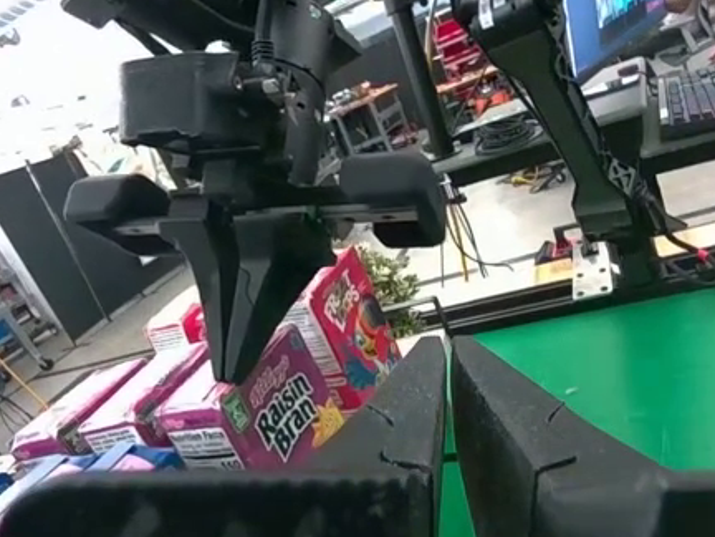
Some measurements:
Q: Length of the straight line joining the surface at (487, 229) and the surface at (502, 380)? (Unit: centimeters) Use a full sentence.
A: The distance of the surface at (487, 229) from the surface at (502, 380) is about 342.5cm.
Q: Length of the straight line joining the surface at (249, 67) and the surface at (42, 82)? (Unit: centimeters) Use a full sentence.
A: The distance of the surface at (249, 67) from the surface at (42, 82) is about 567.3cm.
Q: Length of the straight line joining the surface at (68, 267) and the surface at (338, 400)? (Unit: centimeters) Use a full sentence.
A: The distance of the surface at (68, 267) from the surface at (338, 400) is about 545.5cm.
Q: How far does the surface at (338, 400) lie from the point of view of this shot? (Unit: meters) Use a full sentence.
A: From the viewpoint of this photo, the surface at (338, 400) is 0.360m away.
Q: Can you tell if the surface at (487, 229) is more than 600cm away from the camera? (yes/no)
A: No.
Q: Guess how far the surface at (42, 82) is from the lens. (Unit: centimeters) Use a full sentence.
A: The distance from the camera to the surface at (42, 82) is 493.1cm.
